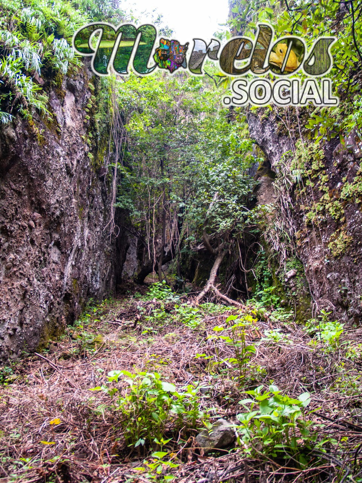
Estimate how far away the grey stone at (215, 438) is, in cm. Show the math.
Endpoints: (198, 446), (229, 423)
Real span ≈ 22.2 cm
Span in pixels = √((229 − 198)² + (446 − 423)²) = 39 px
Focal length ≈ 280 px
Distance = focal length × real span ÷ span in pixels = 280 × 22.2 ÷ 39 = 159.4 cm
